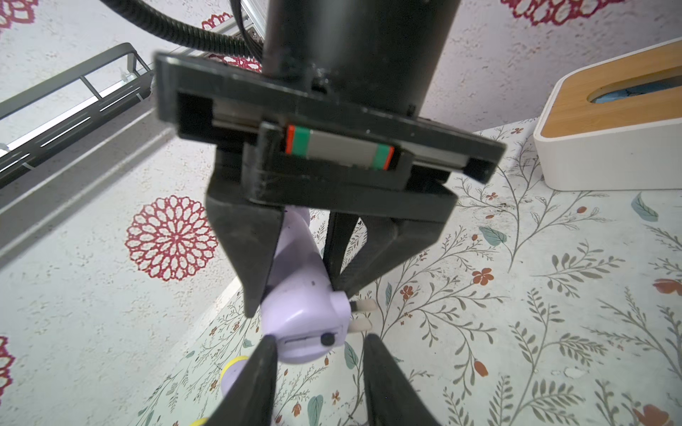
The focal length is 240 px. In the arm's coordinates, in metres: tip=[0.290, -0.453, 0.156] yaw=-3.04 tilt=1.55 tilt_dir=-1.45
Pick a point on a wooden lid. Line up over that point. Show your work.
Wooden lid: at (608, 121)
Spot straight below the gripper: (325, 345)
Error right in the picture ≈ 0.222 m
Error up in the picture ≈ 0.145 m
Picture right, in the arm's axes = (cos(yaw), sin(yaw)) = (cos(-3.04), sin(-3.04)) = (-0.995, -0.101)
Picture up, in the arm's axes = (-sin(yaw), cos(yaw)) = (0.101, -0.995)
Move = error right * picture right + error up * picture up = 0.222 * (-0.995, -0.101) + 0.145 * (0.101, -0.995) = (-0.206, -0.167) m
New position = tip + move = (0.290, -0.453) + (-0.206, -0.167) = (0.084, -0.620) m
Length of the move = sqrt((-0.206)^2 + (-0.167)^2) = 0.265 m
Lined up to begin with (within 0.02 m)? 0.265 >= 0.02, so no
